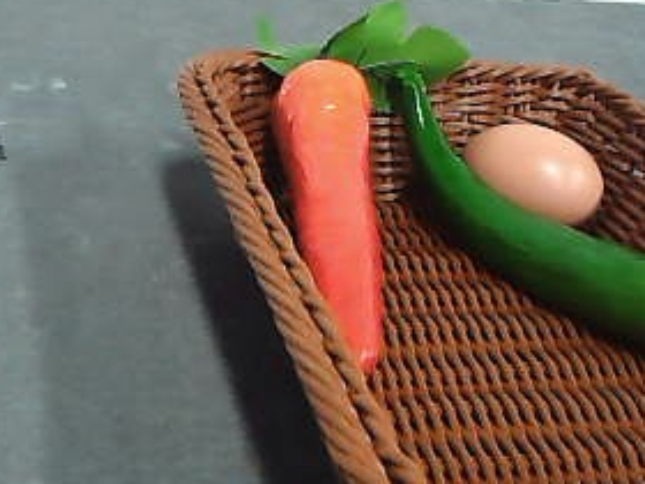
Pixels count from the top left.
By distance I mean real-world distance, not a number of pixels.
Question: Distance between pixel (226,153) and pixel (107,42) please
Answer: Approx. 280mm.

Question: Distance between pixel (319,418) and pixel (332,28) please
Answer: Approx. 471mm.

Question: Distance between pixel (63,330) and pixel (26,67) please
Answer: Approx. 237mm.

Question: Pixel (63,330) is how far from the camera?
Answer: Approx. 352mm.

